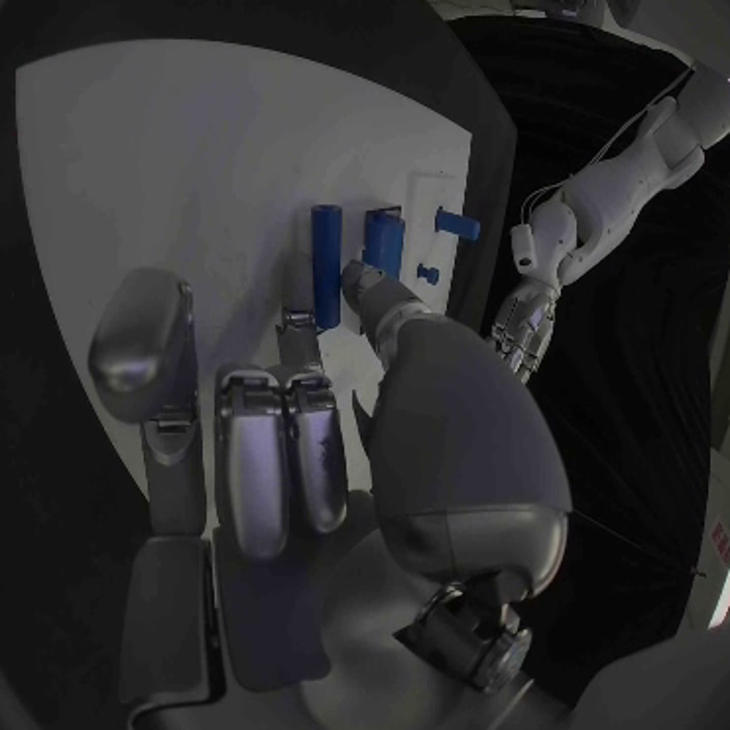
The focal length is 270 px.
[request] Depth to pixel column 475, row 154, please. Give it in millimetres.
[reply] 307 mm
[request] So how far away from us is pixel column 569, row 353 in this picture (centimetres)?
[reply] 83.1 cm
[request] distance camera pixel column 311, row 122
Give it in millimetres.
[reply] 110 mm
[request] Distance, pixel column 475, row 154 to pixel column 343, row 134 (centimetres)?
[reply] 27.7 cm
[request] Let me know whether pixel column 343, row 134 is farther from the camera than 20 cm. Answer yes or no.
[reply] No
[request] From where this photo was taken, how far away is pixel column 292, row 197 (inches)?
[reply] 4.7 in
